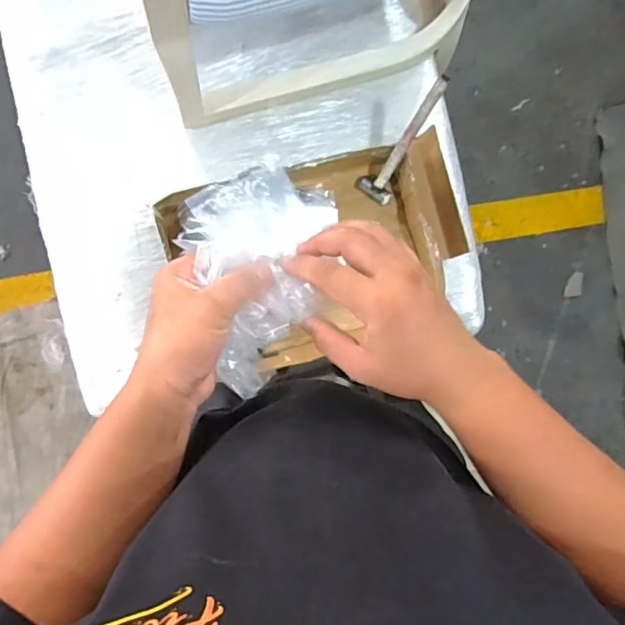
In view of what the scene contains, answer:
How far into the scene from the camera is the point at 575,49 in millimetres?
1588

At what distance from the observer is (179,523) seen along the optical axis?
0.287 meters

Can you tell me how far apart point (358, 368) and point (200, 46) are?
1.857 feet

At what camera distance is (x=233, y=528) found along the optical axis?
272mm

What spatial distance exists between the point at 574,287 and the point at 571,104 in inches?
22.61

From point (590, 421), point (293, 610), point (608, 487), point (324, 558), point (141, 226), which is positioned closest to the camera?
point (293, 610)

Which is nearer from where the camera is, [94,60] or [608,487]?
[608,487]

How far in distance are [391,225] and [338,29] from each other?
0.967 ft

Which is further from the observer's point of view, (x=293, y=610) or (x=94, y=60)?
(x=94, y=60)

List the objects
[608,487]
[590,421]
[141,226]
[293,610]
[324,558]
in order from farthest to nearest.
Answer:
[590,421] > [141,226] > [608,487] > [324,558] > [293,610]

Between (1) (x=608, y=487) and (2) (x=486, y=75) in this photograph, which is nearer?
(1) (x=608, y=487)

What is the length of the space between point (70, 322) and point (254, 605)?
592 millimetres

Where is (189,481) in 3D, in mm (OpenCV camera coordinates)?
(-86, 118, 347)

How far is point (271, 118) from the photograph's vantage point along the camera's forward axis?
2.380 ft

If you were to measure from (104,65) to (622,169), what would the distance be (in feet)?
4.919

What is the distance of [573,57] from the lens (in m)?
1.592

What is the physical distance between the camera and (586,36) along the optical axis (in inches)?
63.11

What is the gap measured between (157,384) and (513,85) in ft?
5.205

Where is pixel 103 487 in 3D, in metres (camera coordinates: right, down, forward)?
(-0.143, 0.120, 0.340)

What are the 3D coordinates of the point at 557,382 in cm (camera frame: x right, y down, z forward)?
(70.8, 20.2, 144.9)

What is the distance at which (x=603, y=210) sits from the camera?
1.561 m

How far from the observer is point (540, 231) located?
1.552 m

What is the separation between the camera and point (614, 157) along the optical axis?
5.147ft
